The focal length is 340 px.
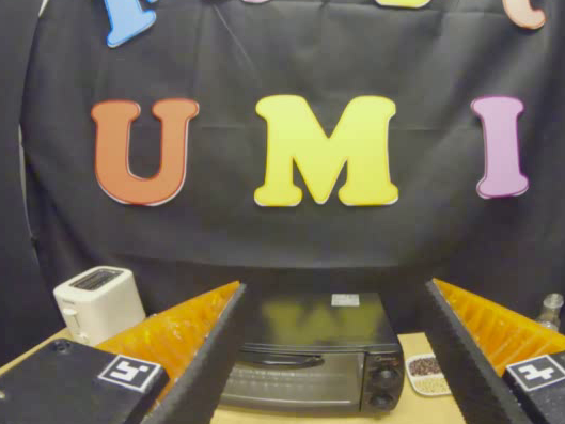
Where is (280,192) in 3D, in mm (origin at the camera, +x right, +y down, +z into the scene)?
(-6, -52, 831)

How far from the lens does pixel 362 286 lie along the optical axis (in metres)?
0.829

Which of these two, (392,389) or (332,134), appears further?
(332,134)

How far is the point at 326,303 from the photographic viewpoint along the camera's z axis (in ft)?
1.958

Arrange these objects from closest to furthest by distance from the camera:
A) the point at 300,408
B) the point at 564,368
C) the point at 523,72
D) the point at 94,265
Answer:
the point at 564,368, the point at 300,408, the point at 523,72, the point at 94,265

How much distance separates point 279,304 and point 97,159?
26.02 inches

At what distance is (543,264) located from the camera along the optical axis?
766 mm

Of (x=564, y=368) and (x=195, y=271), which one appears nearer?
(x=564, y=368)

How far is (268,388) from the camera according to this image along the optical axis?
52.3 centimetres

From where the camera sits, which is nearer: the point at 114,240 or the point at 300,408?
the point at 300,408

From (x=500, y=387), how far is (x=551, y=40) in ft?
3.621

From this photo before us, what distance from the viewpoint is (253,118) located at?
0.817 meters

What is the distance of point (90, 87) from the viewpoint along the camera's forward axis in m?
0.824

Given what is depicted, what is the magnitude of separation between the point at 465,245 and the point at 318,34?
73.6 cm

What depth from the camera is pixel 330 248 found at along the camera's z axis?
0.831 metres

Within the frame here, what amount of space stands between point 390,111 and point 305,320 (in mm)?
594

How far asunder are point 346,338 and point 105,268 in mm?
645

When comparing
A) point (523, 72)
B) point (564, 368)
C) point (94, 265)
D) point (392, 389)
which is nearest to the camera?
point (564, 368)

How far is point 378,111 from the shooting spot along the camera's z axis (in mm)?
788

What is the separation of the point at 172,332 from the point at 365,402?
1.475 ft

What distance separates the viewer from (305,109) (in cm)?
80.5

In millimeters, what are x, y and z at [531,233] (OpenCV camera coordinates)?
(664, 100, 760)

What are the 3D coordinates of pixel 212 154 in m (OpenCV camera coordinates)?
(-0.177, -0.157, 0.832)
